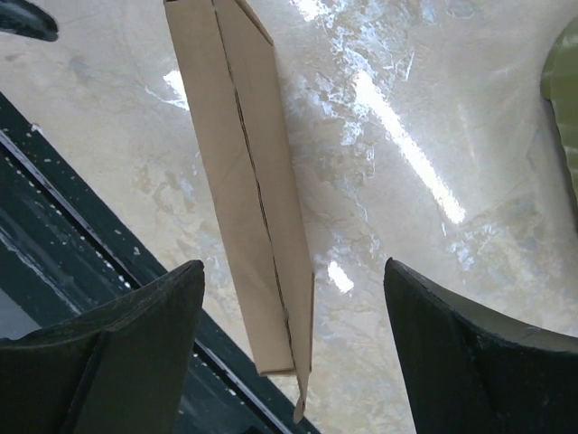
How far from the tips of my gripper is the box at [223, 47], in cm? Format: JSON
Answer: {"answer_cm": 9.7}
